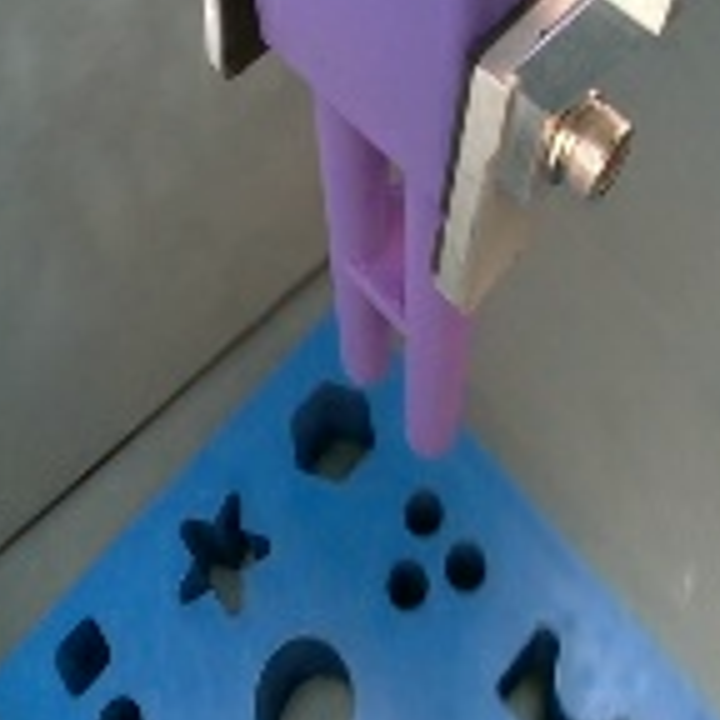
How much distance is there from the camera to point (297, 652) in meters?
0.36

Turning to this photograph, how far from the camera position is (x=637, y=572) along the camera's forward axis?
0.40 metres

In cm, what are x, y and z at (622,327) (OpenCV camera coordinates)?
(14.7, -1.4, 45.0)

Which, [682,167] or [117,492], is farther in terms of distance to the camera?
[682,167]

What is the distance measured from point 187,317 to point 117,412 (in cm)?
5.8

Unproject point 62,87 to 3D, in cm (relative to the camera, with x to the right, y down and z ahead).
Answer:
(-16.4, -11.2, 41.5)

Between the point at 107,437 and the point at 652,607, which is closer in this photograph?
the point at 652,607

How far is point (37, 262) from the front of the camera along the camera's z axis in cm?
42.2

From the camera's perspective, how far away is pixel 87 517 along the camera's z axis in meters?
0.44

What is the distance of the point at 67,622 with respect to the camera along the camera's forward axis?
366 millimetres

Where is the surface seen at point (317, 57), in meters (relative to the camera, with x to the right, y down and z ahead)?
(-0.008, -0.044, 0.148)

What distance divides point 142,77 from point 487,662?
292 millimetres

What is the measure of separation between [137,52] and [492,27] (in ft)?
1.15

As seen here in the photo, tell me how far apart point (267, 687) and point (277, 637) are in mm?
21

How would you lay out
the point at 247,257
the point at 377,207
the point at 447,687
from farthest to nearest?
1. the point at 247,257
2. the point at 447,687
3. the point at 377,207

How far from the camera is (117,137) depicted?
42.8 cm

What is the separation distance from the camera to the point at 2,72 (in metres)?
0.40

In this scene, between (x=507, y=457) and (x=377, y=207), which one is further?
(x=507, y=457)

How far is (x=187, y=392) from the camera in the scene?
466 mm

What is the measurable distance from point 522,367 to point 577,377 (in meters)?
0.03

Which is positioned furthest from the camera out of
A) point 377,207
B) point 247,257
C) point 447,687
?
point 247,257

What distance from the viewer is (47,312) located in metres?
0.43

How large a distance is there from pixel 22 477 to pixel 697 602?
356mm
